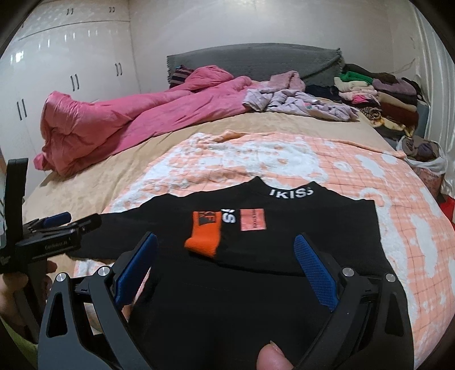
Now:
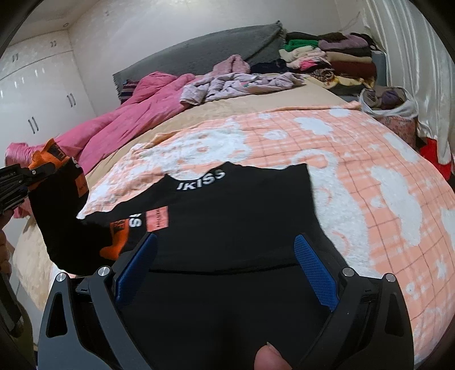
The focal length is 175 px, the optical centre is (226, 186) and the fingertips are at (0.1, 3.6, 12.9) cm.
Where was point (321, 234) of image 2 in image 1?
[383, 257]
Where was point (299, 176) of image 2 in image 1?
[369, 209]
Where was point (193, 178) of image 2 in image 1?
[285, 188]
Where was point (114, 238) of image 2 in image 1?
[199, 229]
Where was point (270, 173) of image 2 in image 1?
[348, 201]
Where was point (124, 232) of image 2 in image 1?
[216, 226]
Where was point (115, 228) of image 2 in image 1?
[201, 219]
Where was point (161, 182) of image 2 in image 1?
[252, 184]
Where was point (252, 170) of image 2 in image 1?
[335, 195]
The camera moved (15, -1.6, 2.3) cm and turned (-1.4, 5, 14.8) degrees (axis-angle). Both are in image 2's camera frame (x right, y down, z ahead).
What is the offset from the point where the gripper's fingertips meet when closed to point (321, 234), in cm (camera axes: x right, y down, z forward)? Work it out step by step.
Match in image 1: (383, 257)
Lens distortion: too large to triangulate
Estimated depth ≈ 18.5 cm
Right of the camera ≈ 11.6 cm
Down from the camera ≈ 5.8 cm
Offset = (right, down, depth) - fingertips = (11.6, 5.8, 18.5) - (0.1, 3.6, 12.9) = (11.5, 2.2, 5.6) cm
Between the fingers? no
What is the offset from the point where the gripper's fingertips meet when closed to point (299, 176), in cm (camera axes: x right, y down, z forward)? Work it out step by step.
Match in image 1: (369, 209)
Lens distortion: too large to triangulate
Estimated depth ≈ 26.3 cm
Right of the camera ≈ 11.7 cm
Down from the camera ≈ -1.7 cm
Offset = (right, down, depth) - fingertips = (11.7, -1.7, 26.3) - (0.1, 3.6, 12.9) = (11.6, -5.3, 13.4) cm
Between the fingers? no
